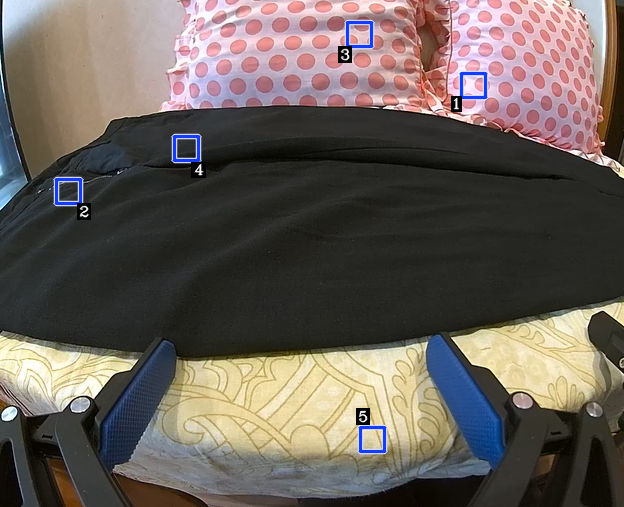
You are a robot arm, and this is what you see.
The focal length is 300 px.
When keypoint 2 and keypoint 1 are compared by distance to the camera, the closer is keypoint 2.
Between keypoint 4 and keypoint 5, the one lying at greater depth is keypoint 4.
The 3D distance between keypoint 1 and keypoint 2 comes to 599 mm.
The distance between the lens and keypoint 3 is 385 mm.
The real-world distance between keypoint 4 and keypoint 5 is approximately 286 mm.
